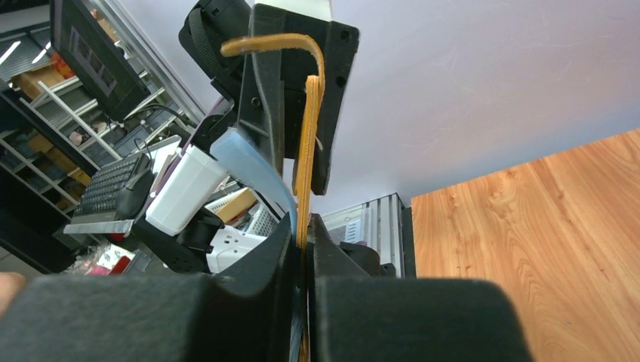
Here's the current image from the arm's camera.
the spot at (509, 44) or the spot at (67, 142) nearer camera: The spot at (509, 44).
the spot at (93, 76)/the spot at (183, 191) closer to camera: The spot at (183, 191).
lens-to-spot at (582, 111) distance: 58.6 centimetres.
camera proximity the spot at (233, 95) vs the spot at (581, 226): The spot at (233, 95).
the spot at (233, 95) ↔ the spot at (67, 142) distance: 431.6 centimetres.
